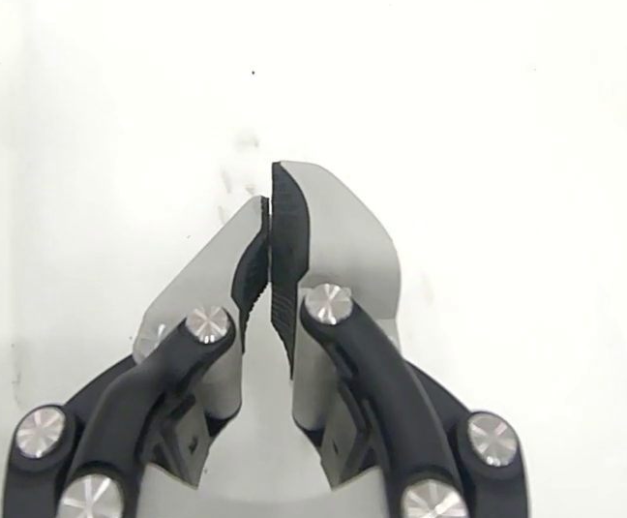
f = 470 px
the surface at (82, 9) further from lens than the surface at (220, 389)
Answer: Yes
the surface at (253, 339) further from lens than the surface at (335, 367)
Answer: Yes
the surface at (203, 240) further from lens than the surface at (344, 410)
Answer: Yes
